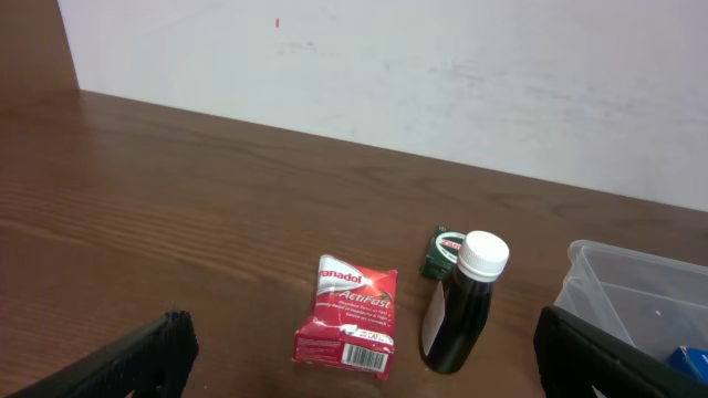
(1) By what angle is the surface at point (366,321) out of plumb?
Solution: about 84°
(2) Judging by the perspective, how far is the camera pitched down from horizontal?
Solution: about 32°
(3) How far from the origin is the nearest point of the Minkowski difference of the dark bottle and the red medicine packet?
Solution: about 2.4 centimeters
